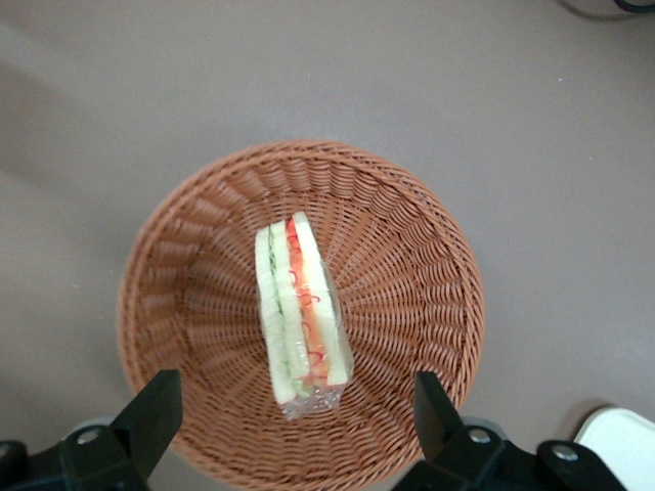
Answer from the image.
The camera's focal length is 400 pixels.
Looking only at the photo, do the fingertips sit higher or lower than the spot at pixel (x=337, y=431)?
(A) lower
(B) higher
(B) higher
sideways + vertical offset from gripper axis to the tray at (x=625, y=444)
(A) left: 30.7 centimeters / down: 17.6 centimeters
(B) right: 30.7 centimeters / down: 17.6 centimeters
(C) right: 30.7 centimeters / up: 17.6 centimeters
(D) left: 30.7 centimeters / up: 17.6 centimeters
(B) right: 30.7 centimeters / down: 17.6 centimeters
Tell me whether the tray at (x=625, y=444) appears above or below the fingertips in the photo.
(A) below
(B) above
(A) below
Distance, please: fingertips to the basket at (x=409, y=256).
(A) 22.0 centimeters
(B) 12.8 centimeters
(A) 22.0 centimeters
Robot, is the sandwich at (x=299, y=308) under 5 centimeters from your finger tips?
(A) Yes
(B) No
(B) No
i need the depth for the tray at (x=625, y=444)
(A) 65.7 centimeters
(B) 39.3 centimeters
(B) 39.3 centimeters
